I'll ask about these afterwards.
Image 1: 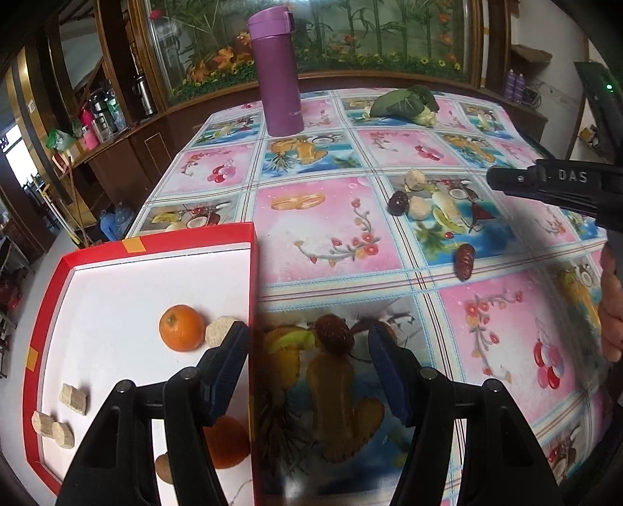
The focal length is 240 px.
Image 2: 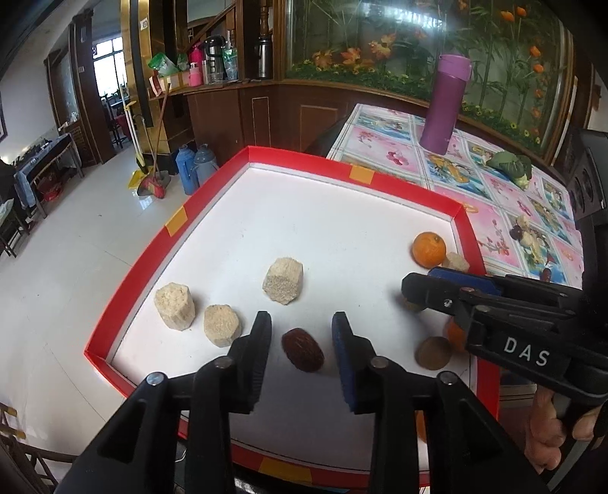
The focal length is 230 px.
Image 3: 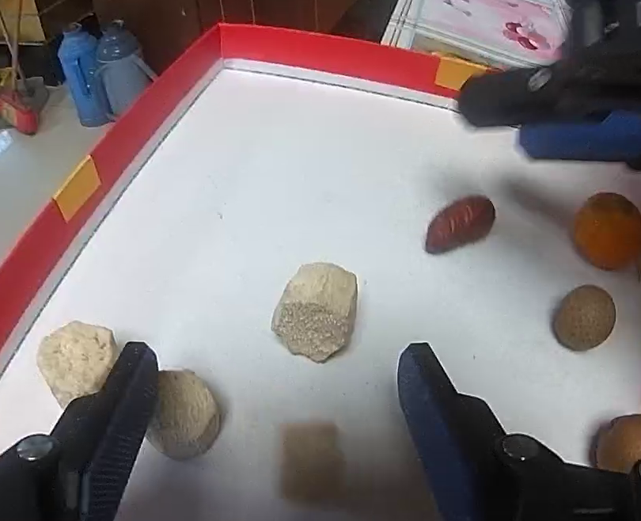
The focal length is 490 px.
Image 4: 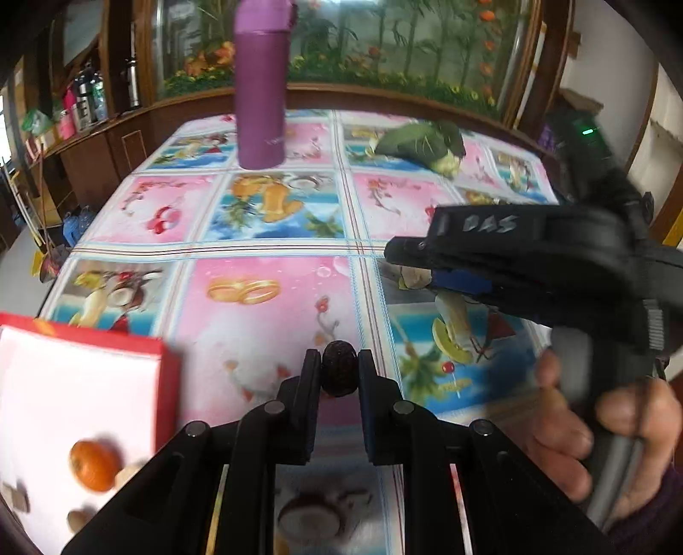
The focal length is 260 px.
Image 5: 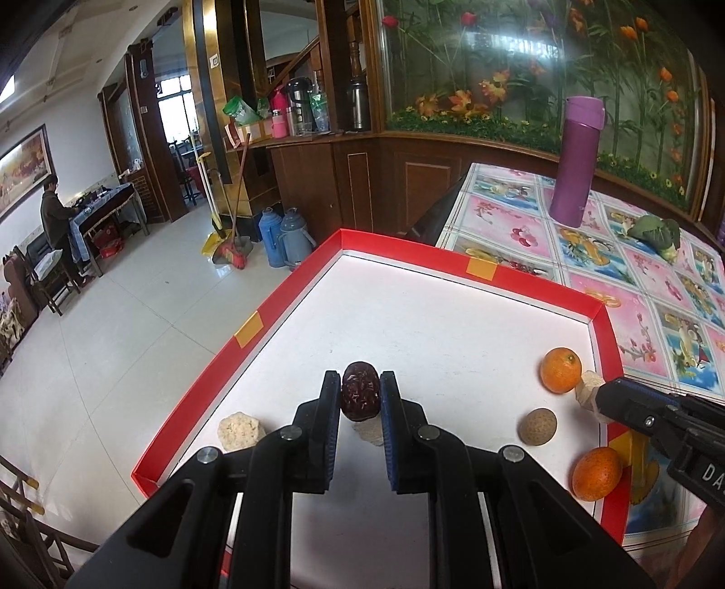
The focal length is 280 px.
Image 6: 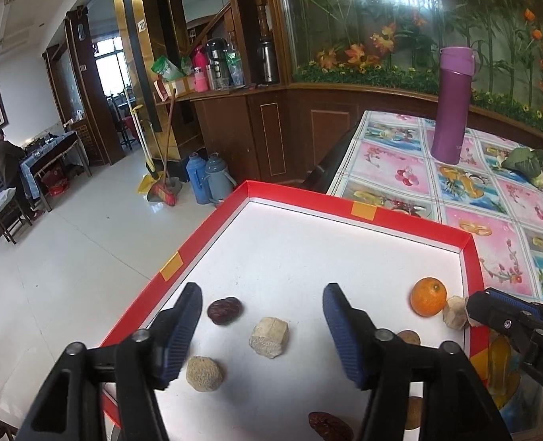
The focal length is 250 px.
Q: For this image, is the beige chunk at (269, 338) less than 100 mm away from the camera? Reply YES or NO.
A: NO
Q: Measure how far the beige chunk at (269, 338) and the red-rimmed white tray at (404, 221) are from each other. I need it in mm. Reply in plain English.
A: About 174 mm apart.
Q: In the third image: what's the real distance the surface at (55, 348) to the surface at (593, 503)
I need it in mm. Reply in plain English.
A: Somewhere around 135 mm.
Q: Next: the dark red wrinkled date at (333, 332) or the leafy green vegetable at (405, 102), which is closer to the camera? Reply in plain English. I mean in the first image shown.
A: The dark red wrinkled date is closest.
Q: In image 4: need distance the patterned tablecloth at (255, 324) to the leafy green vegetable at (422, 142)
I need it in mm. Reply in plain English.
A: About 326 mm apart.
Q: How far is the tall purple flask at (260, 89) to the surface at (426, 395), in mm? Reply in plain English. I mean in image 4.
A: My estimate is 319 mm.
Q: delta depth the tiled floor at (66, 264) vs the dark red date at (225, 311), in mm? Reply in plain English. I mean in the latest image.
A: The tiled floor at (66, 264) is 1220 mm farther back.
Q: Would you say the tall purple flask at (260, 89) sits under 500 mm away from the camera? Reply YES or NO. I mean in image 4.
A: YES
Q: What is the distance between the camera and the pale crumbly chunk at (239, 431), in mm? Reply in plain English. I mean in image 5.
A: Estimated at 121 mm.
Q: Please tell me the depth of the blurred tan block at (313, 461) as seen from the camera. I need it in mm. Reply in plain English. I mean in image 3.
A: That's 134 mm.
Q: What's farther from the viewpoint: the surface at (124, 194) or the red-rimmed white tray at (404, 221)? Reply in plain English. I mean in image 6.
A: The surface at (124, 194), it's more distant.
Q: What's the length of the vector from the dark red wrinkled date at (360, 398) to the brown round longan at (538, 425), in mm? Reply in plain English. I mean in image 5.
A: I get 104 mm.
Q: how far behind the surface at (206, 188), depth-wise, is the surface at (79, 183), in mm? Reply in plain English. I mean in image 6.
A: It's 1014 mm deeper.
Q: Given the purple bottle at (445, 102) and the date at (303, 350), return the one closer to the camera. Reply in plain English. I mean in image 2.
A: That would be the date.
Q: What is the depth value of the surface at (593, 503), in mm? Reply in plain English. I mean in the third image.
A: It's roughly 69 mm from the lens.
